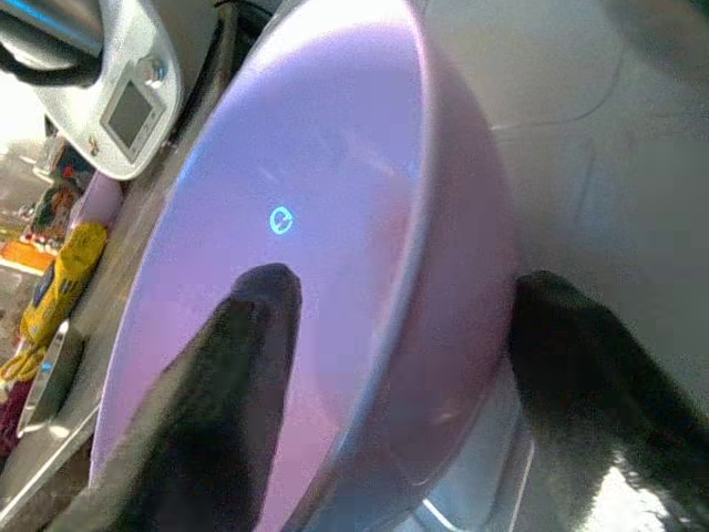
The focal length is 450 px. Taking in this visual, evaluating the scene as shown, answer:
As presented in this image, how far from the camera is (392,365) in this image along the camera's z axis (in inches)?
2.38

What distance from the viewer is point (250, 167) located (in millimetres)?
168

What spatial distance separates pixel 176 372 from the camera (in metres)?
0.064

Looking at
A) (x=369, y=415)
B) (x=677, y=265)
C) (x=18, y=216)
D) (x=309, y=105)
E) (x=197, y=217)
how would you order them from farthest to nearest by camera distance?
(x=18, y=216) > (x=197, y=217) > (x=309, y=105) > (x=677, y=265) > (x=369, y=415)

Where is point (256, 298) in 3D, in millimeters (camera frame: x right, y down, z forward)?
(-17, 7, 79)

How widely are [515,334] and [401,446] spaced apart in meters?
0.037

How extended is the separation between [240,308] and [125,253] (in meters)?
0.640

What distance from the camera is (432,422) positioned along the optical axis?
0.235ft

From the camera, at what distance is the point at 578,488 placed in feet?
0.224

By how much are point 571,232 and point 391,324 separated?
0.213 ft

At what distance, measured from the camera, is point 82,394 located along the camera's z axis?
0.533 m

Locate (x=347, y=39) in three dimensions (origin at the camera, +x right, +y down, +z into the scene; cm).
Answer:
(-0.2, -5.5, 11.2)

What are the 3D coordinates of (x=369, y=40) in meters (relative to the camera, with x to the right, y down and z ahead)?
(0.004, -0.052, 0.107)

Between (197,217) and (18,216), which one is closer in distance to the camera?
(197,217)

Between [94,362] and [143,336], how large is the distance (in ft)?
1.458

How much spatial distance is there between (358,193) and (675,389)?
4.37 inches

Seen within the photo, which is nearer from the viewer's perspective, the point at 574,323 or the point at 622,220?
the point at 574,323

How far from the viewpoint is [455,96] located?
72 millimetres

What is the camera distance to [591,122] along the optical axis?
0.369ft

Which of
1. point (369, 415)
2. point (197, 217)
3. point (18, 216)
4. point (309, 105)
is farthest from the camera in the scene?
point (18, 216)

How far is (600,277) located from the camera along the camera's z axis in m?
0.093

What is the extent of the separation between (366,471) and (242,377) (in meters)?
0.023

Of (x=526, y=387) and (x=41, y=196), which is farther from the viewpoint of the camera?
(x=41, y=196)
